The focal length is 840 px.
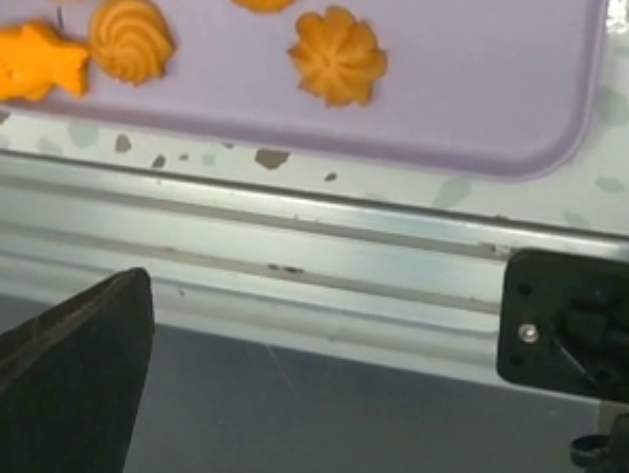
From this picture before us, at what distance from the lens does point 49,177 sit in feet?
1.47

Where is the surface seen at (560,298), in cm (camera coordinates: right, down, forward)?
(11.1, 2.8, 36.9)

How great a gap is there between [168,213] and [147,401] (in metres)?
0.13

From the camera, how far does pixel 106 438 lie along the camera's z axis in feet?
0.43

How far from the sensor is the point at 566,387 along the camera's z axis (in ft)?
1.27

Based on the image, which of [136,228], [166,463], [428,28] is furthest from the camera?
[166,463]

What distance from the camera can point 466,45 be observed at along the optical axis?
33.6 centimetres

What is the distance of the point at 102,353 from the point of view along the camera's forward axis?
0.13 m

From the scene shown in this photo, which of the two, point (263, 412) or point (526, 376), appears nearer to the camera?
point (526, 376)

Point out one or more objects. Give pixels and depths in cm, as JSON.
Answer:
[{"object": "aluminium rail", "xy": [236, 244], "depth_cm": 42.7}]

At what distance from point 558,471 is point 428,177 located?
17.1 centimetres

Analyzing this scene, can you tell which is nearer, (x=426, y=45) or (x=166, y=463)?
(x=426, y=45)

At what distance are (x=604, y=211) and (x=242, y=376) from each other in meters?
0.22

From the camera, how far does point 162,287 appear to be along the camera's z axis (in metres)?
0.45

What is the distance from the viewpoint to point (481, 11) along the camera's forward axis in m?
0.33

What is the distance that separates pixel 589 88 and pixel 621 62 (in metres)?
0.02

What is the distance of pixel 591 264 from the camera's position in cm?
35.9

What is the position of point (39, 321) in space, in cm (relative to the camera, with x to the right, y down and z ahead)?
(-3.8, 1.2, 12.2)
